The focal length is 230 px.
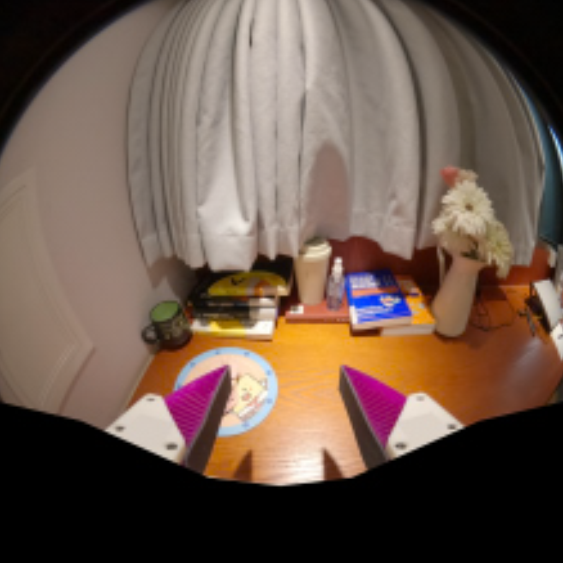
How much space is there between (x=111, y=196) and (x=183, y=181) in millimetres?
168

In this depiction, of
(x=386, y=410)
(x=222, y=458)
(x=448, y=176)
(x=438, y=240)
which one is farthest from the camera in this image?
(x=438, y=240)

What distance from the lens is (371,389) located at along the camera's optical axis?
0.374 ft

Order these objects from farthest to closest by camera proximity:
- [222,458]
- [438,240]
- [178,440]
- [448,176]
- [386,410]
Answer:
1. [438,240]
2. [448,176]
3. [222,458]
4. [386,410]
5. [178,440]

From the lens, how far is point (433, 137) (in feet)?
1.055

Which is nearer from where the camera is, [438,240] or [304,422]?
[304,422]

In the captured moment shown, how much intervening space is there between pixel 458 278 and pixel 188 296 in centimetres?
67.9

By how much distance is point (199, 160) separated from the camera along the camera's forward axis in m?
0.344

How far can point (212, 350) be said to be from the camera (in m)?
0.490

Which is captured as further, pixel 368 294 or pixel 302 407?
pixel 368 294

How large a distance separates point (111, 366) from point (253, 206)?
0.427m

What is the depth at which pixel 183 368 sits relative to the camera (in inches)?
17.52

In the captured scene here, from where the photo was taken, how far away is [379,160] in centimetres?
42.7

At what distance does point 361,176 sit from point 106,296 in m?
0.627

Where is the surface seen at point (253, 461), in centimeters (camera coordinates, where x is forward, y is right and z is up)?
(27.2, -4.5, -29.1)

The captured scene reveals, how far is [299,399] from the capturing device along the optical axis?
0.374m

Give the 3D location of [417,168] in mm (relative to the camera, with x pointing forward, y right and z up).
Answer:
(332, 262, 218)

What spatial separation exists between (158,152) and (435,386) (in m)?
0.765

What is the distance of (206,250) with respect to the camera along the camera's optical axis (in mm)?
407

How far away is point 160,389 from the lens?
39.4 centimetres

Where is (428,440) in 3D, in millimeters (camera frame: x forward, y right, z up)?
(56, 59, -64)

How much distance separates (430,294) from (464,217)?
1.159 ft
